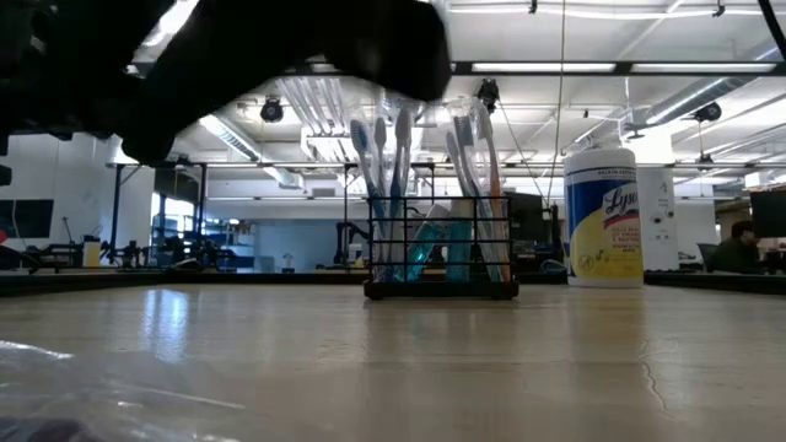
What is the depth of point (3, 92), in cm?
37.5
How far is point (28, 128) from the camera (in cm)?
39.4
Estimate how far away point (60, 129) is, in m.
0.394
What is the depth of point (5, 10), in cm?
38.8
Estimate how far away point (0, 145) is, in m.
0.410
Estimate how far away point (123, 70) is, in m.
0.432
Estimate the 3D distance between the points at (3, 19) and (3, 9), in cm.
1.0
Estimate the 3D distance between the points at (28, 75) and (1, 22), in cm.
14.6
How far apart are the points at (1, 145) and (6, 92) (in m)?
0.069
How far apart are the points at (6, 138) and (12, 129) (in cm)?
3.2
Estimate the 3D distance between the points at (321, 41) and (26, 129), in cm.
44.7
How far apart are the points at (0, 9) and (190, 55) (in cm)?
46.2
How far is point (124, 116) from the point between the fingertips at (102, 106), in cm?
0.8
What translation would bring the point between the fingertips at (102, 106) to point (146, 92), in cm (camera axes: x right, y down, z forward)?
0.5, -0.6, 0.8
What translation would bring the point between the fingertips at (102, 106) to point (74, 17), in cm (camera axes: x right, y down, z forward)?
0.3, -1.5, -1.2
